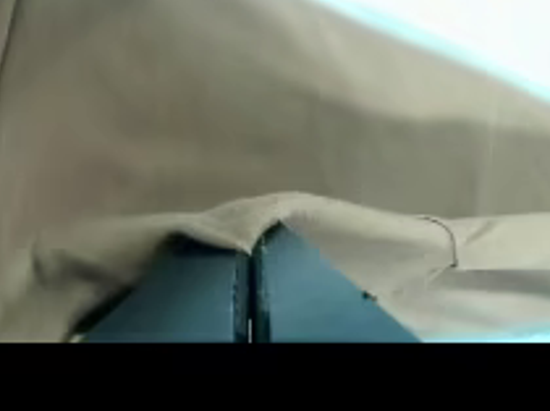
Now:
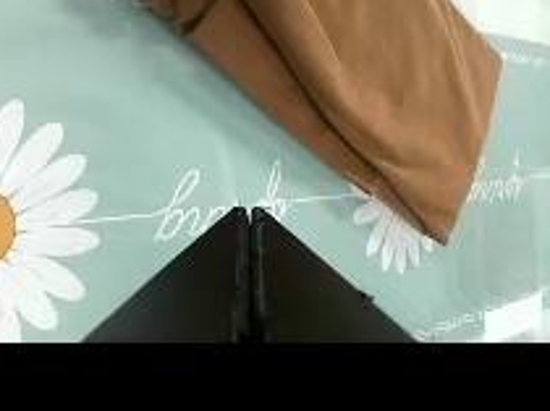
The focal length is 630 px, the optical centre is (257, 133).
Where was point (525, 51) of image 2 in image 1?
out of view
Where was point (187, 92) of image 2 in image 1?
out of view
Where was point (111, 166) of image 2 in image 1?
out of view
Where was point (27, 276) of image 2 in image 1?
out of view
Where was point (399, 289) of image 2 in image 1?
out of view
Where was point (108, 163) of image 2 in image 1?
out of view
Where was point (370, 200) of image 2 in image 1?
out of view
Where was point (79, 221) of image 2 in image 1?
out of view
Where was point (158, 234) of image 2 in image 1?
out of view
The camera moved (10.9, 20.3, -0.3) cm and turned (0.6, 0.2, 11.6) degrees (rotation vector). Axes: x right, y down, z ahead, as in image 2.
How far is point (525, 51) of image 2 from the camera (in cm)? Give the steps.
Same point in image 1: out of view, so can't triangulate
Estimated depth ≈ 60.0 cm
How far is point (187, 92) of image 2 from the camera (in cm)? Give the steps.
Same point in image 1: out of view, so can't triangulate
Estimated depth ≈ 34.7 cm
